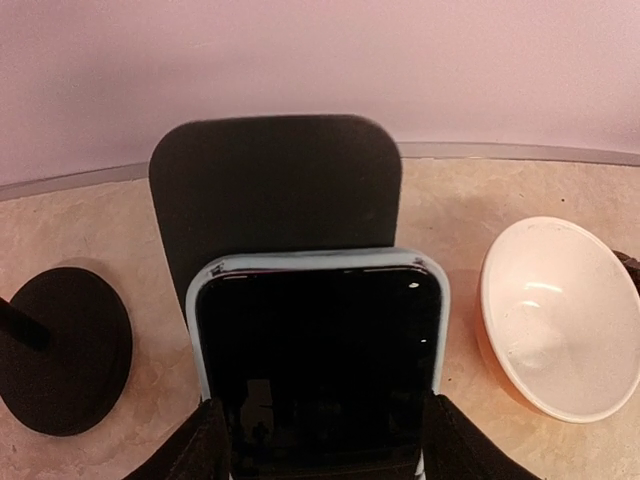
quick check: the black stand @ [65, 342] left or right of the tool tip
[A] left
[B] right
A
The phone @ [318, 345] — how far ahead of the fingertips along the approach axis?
0.9 centimeters
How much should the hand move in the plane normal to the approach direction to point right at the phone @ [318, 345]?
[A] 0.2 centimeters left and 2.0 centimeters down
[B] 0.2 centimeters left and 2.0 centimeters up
B
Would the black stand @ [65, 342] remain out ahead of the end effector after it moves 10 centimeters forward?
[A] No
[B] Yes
A
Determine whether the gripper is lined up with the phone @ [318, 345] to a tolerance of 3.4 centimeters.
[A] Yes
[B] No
A
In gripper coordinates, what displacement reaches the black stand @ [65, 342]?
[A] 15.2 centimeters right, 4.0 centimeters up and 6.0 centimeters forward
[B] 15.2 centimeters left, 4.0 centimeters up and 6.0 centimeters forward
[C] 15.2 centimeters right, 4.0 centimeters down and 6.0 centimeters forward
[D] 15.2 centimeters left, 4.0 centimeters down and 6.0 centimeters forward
D
